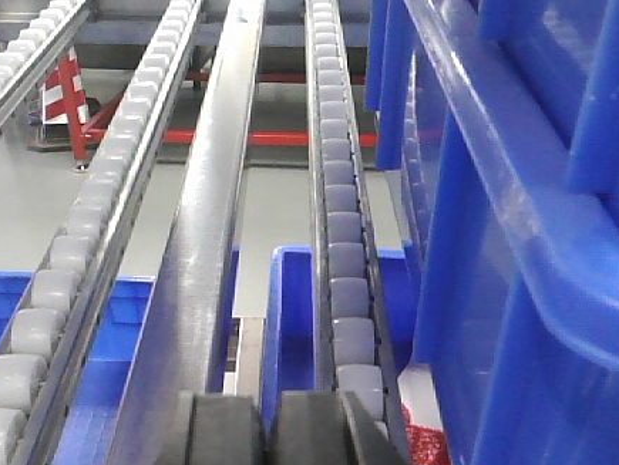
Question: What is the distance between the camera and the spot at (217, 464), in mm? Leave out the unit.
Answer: 93

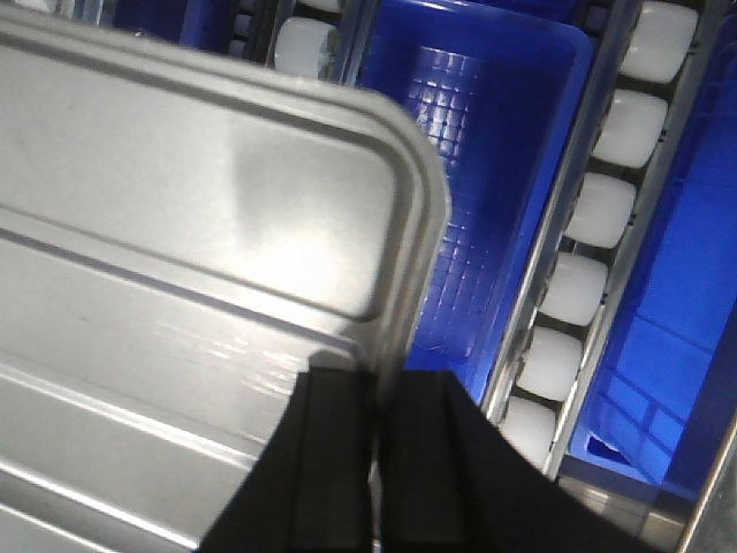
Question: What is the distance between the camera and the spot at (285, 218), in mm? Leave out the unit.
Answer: 118

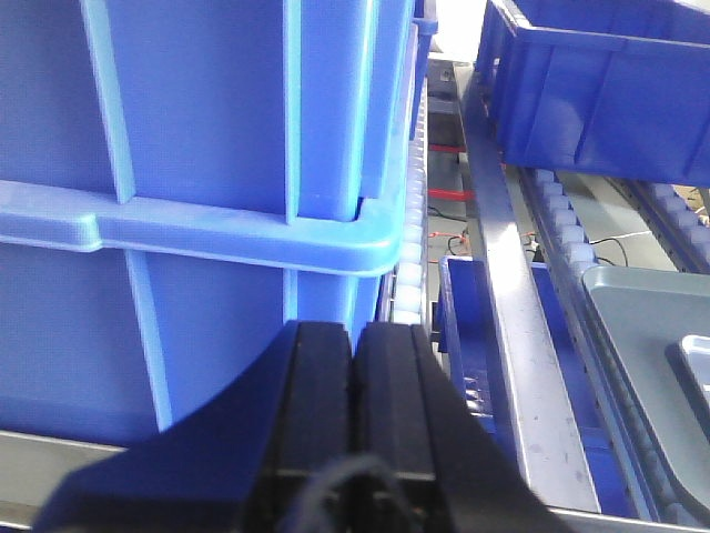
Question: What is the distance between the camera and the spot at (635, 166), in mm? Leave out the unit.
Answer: 676

